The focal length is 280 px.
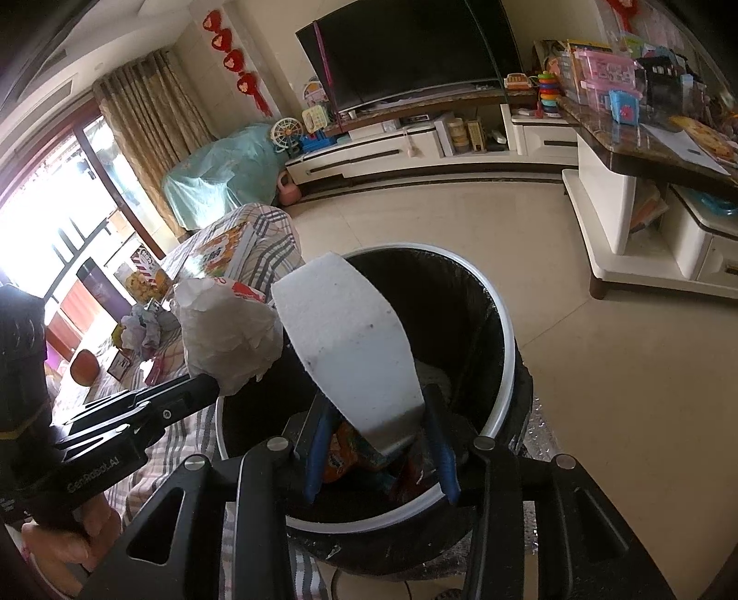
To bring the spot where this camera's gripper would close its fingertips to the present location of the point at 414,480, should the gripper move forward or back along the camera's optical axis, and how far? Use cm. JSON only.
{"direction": "forward", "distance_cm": 4.7}

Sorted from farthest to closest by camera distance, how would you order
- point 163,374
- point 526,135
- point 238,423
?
point 526,135 → point 163,374 → point 238,423

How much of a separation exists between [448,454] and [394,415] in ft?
0.071

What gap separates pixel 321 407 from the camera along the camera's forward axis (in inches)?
3.72

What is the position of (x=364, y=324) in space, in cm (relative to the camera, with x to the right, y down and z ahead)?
(-0.3, 0.2, 7.1)

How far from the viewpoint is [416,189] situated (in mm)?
1442

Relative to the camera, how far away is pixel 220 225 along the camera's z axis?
0.580 meters

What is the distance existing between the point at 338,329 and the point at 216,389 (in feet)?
0.376

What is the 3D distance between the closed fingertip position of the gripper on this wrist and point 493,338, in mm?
74

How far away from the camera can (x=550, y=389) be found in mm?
547

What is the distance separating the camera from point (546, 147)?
3.263 feet

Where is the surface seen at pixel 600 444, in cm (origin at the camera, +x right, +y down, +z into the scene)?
(47.6, 26.8, 41.2)

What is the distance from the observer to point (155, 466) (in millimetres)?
190

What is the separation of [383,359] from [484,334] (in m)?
0.113

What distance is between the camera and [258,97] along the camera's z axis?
1604 mm

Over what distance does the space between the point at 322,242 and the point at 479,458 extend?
1441mm

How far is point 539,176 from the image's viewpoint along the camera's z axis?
3.644ft

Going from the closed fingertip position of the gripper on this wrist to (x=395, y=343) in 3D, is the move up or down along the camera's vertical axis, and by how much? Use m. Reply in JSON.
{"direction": "up", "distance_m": 0.029}

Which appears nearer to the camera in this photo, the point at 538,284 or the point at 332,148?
the point at 538,284

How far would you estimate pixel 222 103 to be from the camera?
1.792m

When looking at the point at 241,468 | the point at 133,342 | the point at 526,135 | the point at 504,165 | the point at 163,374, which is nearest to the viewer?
the point at 241,468

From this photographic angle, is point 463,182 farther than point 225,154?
No

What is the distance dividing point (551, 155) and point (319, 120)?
1.448m

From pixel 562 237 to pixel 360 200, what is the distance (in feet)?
3.767

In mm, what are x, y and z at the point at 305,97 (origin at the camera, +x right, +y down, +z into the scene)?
(-511, -1622, 1590)

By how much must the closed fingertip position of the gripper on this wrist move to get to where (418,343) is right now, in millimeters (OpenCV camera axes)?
(37, -14, 115)

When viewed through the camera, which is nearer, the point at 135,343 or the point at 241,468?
the point at 241,468
